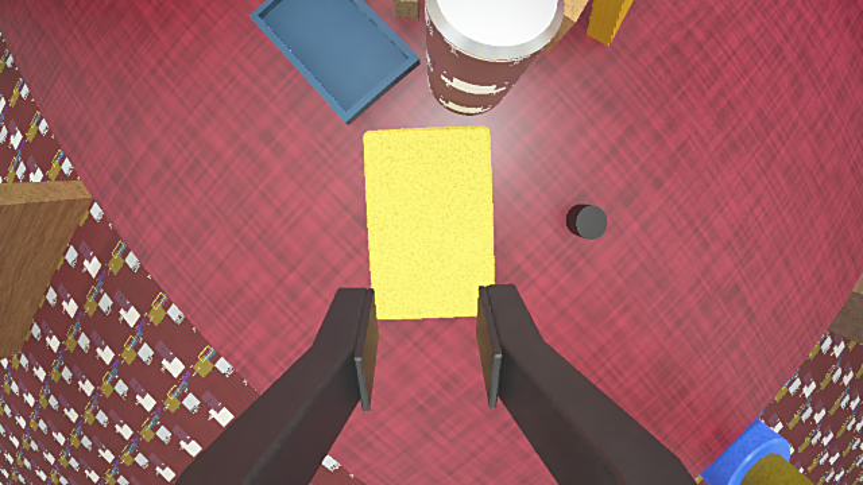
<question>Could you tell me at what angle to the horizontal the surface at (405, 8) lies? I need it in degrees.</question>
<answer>90</answer>
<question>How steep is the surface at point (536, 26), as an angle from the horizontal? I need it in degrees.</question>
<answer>1</answer>
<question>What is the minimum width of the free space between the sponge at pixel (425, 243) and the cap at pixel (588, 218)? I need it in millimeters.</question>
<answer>54</answer>
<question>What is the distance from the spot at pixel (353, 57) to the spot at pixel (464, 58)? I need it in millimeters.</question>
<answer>138</answer>
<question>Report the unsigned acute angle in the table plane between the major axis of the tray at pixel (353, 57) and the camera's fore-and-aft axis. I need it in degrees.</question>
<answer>42</answer>
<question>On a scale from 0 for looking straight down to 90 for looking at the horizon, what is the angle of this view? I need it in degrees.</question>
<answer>7</answer>
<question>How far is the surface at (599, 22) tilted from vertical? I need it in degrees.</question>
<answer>0</answer>
